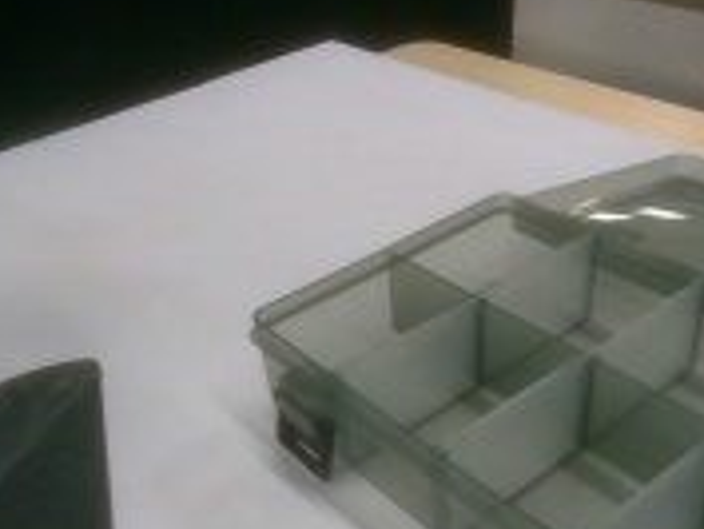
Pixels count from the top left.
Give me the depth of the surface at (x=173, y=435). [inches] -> 12.3 in.
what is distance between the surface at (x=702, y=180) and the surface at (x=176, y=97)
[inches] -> 13.7 in.
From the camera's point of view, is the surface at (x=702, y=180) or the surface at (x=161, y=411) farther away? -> The surface at (x=702, y=180).
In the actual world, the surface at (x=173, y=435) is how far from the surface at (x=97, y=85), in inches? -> 25.1 in.
